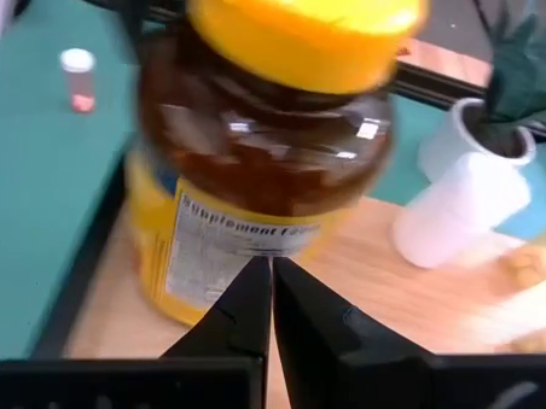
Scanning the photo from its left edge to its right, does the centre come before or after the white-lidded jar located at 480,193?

before

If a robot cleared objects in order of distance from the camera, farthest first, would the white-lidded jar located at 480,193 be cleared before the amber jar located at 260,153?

yes

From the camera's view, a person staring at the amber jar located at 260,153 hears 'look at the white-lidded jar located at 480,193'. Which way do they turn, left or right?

right

